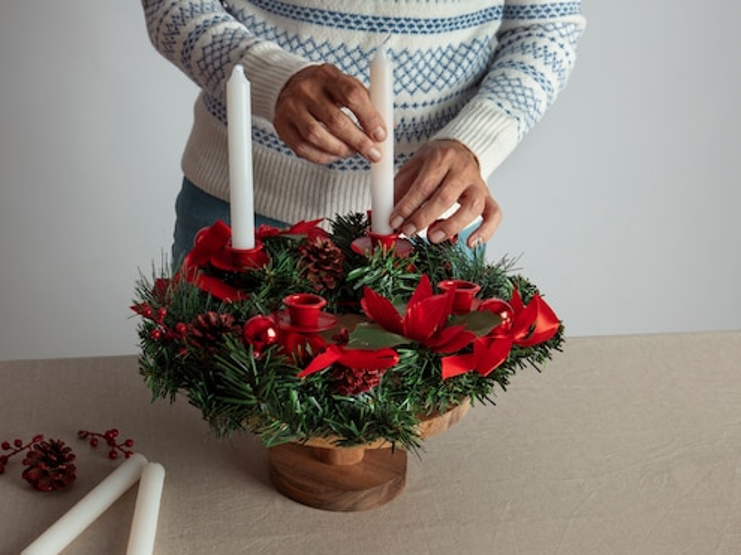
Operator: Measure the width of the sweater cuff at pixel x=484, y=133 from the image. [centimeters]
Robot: 7
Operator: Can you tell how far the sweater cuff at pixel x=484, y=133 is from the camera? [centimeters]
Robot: 174
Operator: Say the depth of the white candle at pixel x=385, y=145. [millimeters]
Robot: 1491
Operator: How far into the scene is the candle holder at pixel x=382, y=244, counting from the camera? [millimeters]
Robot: 1514
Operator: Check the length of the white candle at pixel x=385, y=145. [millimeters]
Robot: 175
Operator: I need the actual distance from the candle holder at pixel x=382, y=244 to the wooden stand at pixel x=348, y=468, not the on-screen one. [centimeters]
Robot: 21
